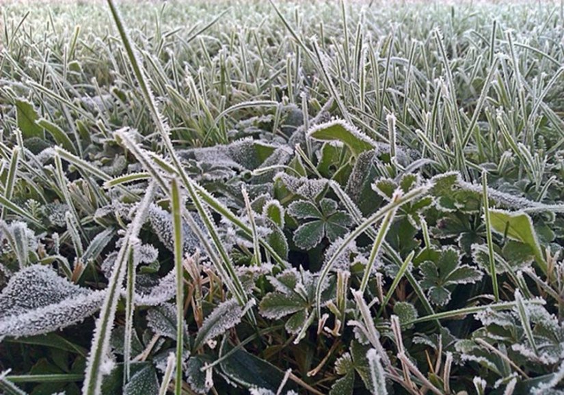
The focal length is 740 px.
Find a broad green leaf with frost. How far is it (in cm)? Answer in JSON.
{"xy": [250, 370], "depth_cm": 27.5}
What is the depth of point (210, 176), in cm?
35.3
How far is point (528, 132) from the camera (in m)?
0.38
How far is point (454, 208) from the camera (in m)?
0.32
